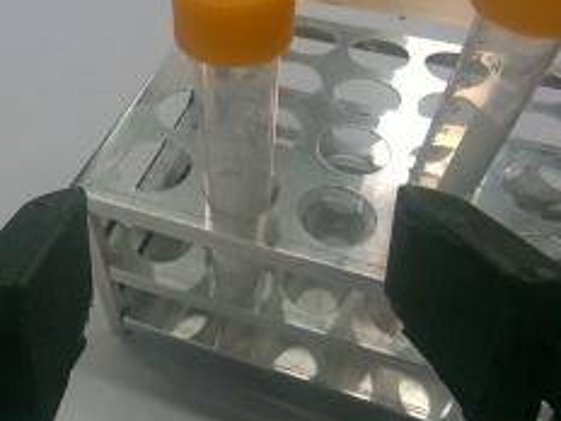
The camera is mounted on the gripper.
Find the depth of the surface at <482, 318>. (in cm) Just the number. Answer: 7.9
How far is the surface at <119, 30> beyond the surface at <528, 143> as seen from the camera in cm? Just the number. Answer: 15.7
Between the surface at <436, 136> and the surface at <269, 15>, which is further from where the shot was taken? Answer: surface at <436, 136>
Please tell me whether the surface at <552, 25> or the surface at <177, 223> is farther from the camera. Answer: surface at <177, 223>
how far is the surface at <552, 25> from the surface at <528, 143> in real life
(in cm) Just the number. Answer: 5.7
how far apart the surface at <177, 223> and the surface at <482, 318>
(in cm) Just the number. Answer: 6.9
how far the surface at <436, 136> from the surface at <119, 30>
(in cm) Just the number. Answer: 23.9
